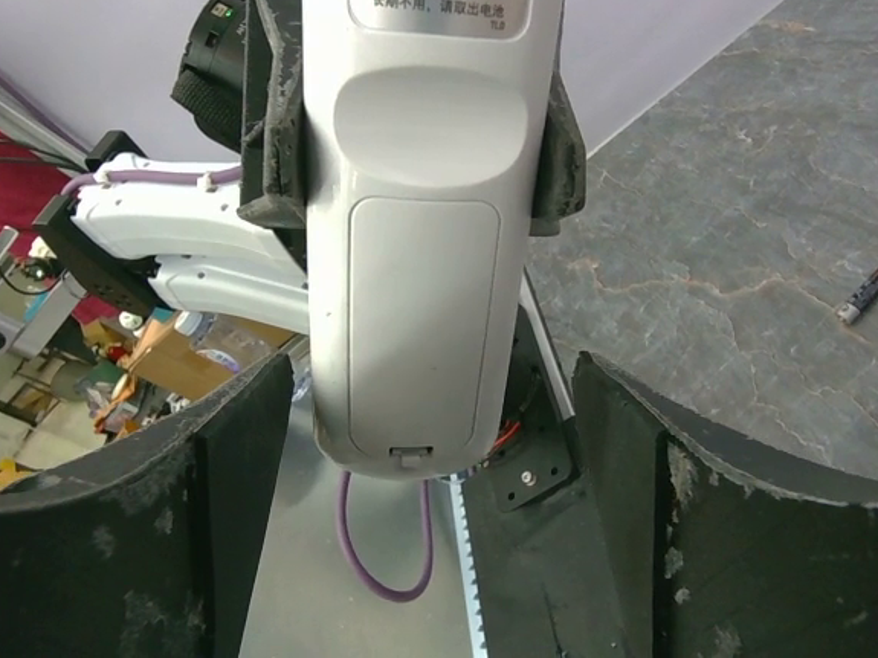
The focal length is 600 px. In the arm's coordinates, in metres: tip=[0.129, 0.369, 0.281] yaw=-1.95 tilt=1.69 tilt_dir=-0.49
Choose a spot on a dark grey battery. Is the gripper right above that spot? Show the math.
Dark grey battery: at (877, 283)
Where the gripper would land: (802, 645)
Gap right in the picture ~ 0.123 m
Gap up in the picture ~ 0.163 m
Picture right, in the arm's axes = (cos(yaw), sin(yaw)) = (cos(-1.95), sin(-1.95)) = (-0.370, -0.929)
Picture up, in the arm's axes = (-sin(yaw), cos(yaw)) = (0.929, -0.370)
Move = gap right * picture right + gap up * picture up = 0.123 * (-0.370, -0.929) + 0.163 * (0.929, -0.370) = (0.106, -0.175) m
Target = tip + move = (0.129, 0.369) + (0.106, -0.175) = (0.235, 0.194) m
Distance to move = sqrt(0.106**2 + (-0.175)**2) = 0.205 m
Lined up (within 0.02 m)? 0.205 >= 0.02, so no
